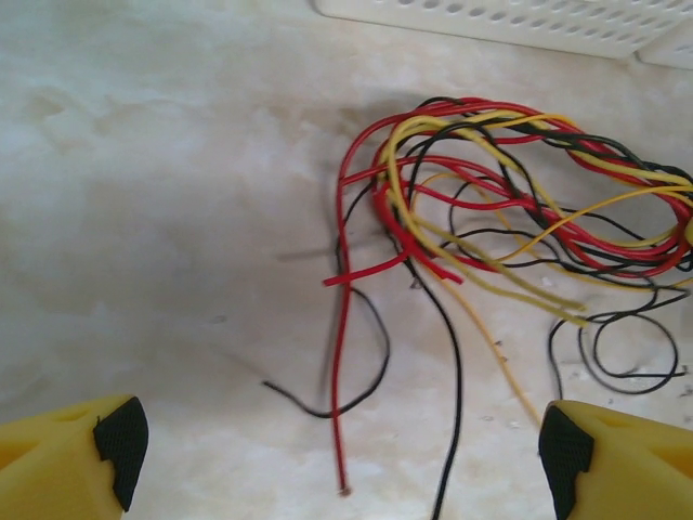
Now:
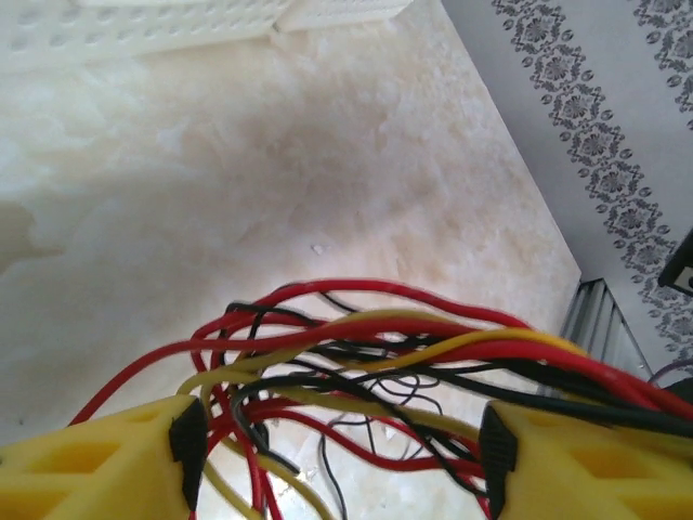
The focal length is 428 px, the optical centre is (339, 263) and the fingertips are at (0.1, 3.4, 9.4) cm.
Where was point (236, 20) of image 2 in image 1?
[606, 33]
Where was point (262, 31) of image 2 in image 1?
[624, 55]
